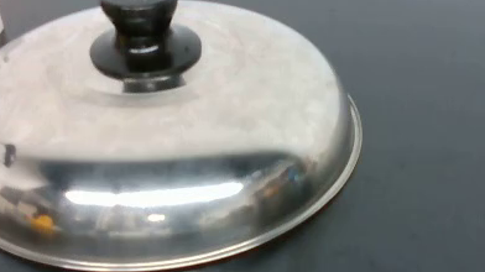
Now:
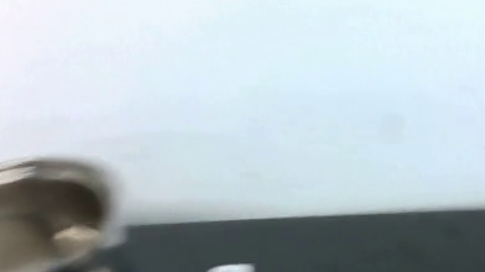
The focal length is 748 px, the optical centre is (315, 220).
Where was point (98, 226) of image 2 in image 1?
out of view
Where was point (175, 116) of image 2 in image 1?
out of view
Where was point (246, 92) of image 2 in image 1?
out of view
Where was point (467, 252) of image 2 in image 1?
out of view
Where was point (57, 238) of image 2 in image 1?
out of view
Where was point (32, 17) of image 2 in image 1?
out of view
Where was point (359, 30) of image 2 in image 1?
out of view
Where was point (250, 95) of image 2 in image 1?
out of view
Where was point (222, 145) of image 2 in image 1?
out of view
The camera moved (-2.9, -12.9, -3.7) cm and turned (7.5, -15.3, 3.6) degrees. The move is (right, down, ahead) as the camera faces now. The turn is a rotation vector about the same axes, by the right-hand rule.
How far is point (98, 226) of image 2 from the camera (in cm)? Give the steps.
Match in image 1: out of view, so can't triangulate
Depth ≈ 53.3 cm
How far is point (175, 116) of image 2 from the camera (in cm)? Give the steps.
Match in image 1: out of view, so can't triangulate
Depth ≈ 68.9 cm
